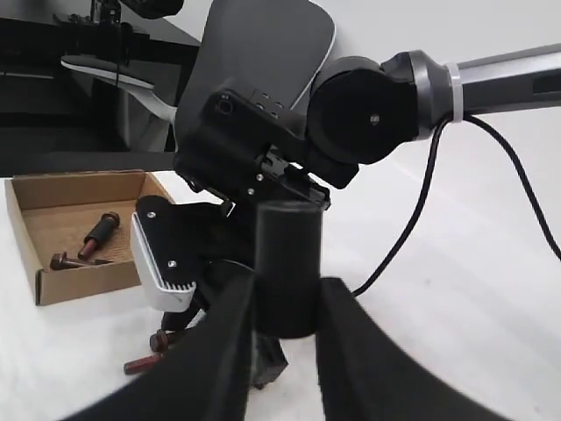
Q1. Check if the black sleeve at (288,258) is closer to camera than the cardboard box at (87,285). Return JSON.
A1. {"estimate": true}

